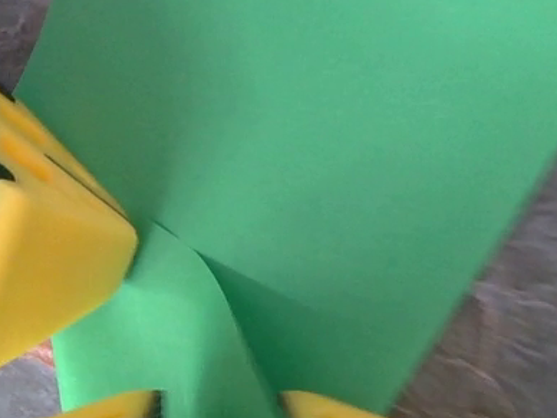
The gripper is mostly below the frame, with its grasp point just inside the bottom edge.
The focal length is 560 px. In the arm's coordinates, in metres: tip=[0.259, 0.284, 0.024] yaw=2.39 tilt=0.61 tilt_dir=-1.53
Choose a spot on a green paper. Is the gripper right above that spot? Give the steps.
Green paper: at (167, 335)
Spot straight below the gripper: (221, 416)
Offset right in the image ≈ -0.016 m
Offset up in the image ≈ 0.010 m
Image right, in the arm's axes = (cos(yaw), sin(yaw)) = (cos(2.39), sin(2.39)) = (-0.731, 0.683)
Image up, in the arm's axes = (-sin(yaw), cos(yaw)) = (-0.683, -0.731)
Move = offset right × image right + offset up × image up = -0.016 × (-0.731, 0.683) + 0.010 × (-0.683, -0.731) = (0.005, -0.018) m
Target = tip + move = (0.259, 0.284) + (0.005, -0.018) = (0.264, 0.266) m
Distance to move = √(0.005² + (-0.018)²) = 0.019 m
Lined up (within 0.02 m)? 0.019 < 0.02, so yes
